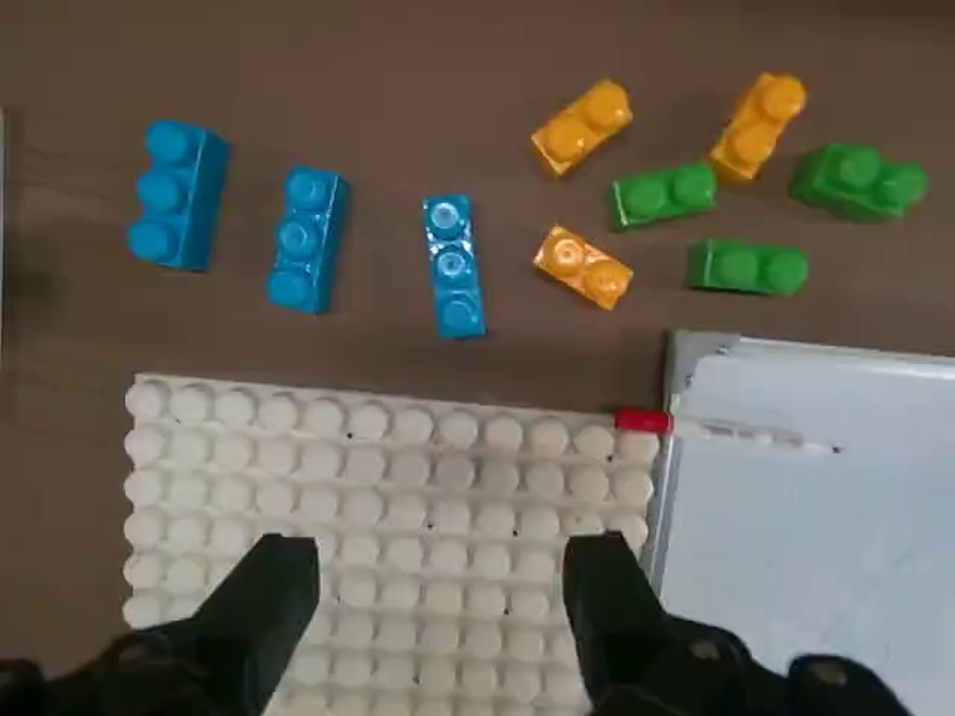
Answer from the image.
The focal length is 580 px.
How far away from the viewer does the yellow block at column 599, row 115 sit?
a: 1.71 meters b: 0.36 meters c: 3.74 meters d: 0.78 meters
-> b
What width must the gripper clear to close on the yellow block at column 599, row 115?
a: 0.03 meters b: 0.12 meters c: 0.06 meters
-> a
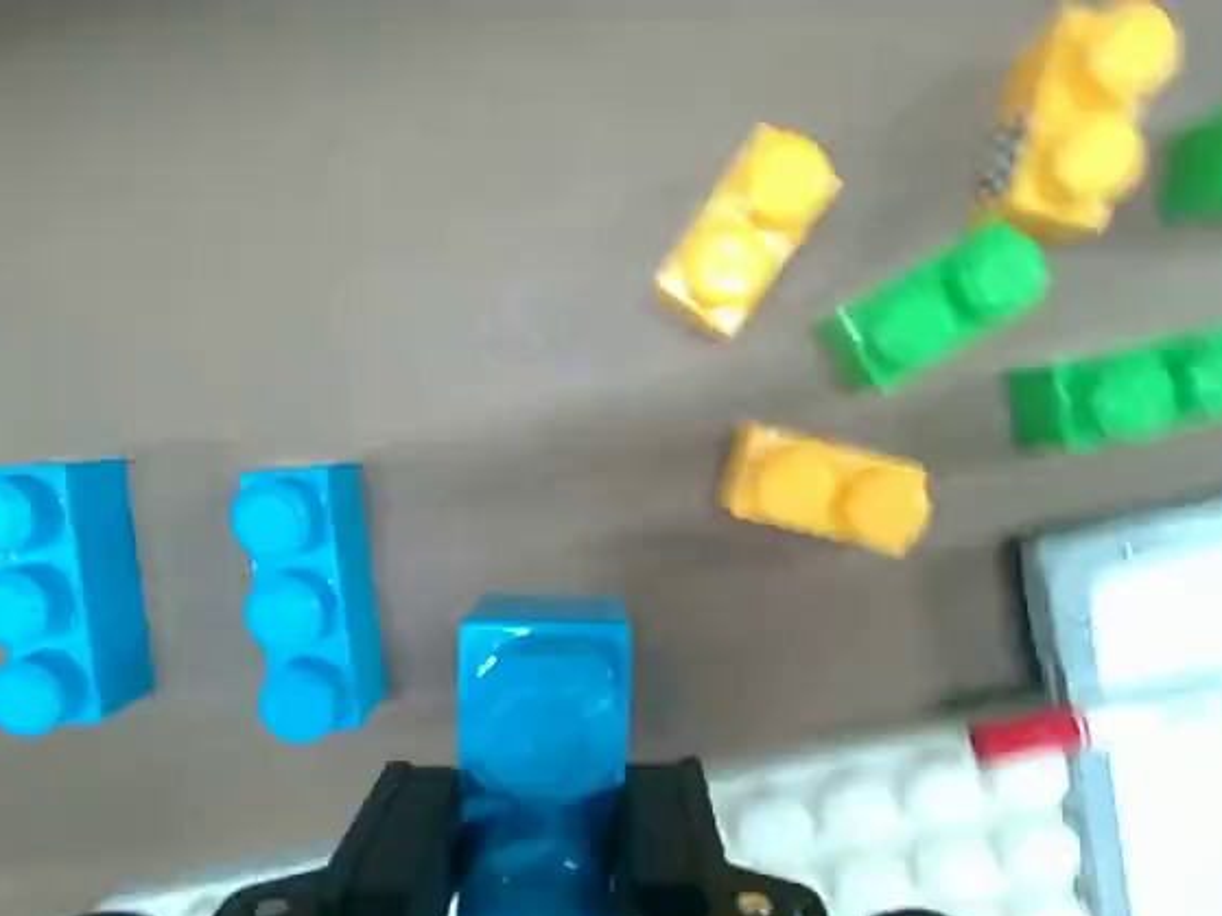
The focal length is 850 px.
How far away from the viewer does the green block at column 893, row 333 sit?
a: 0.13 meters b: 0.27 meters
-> b
